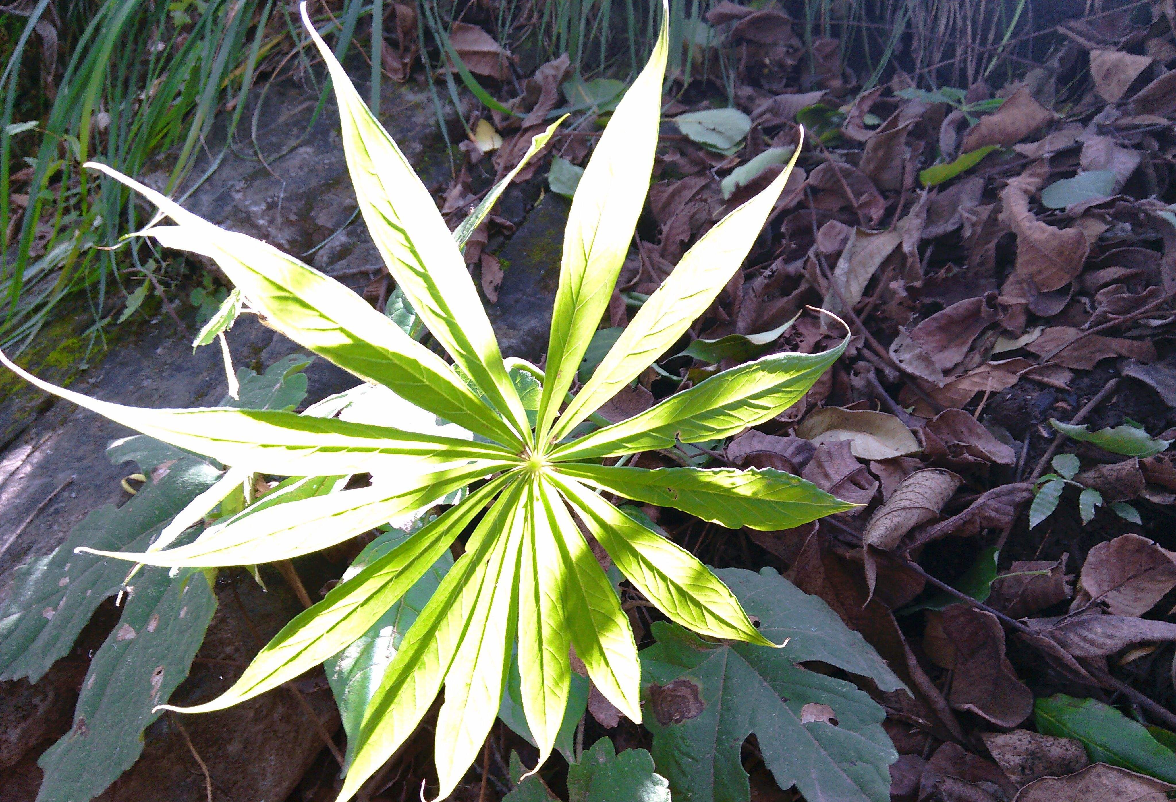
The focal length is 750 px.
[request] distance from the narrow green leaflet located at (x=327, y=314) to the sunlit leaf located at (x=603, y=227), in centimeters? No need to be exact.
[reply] approx. 9 cm
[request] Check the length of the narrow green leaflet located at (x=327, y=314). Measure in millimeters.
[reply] approx. 151 mm
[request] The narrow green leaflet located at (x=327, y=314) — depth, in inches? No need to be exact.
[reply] approx. 9 in
